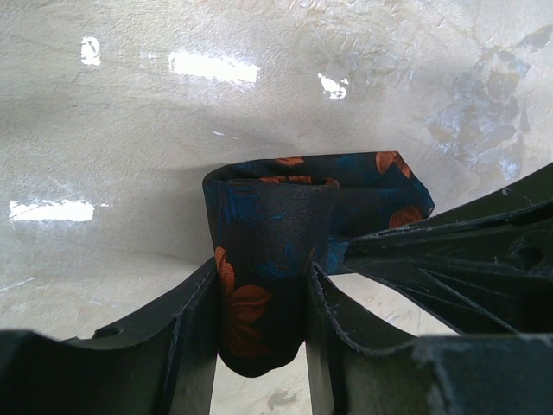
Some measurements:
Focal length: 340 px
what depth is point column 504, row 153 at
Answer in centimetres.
24.6
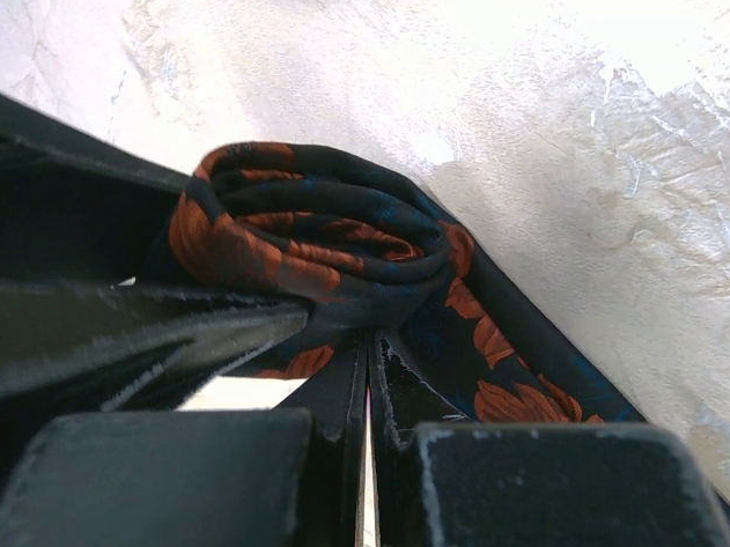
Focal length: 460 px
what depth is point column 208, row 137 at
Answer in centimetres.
22.4
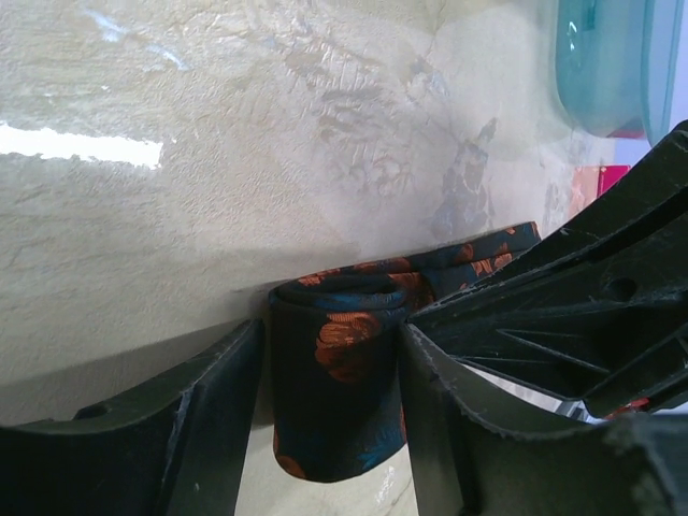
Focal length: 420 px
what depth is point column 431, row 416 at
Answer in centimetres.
8.8
